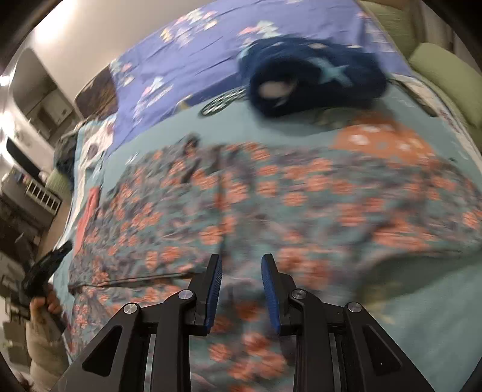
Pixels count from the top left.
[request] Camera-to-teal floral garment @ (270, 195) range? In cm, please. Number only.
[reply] 16.5
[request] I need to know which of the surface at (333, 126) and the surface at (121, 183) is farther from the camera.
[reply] surface at (121, 183)
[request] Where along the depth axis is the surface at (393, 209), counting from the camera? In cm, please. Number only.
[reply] 9.7
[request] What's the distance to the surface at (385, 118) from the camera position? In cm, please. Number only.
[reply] 17.4
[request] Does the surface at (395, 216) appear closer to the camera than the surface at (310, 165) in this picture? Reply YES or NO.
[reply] YES
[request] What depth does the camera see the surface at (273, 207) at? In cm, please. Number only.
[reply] 15.7
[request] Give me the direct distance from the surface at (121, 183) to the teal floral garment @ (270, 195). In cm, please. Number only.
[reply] 28.8
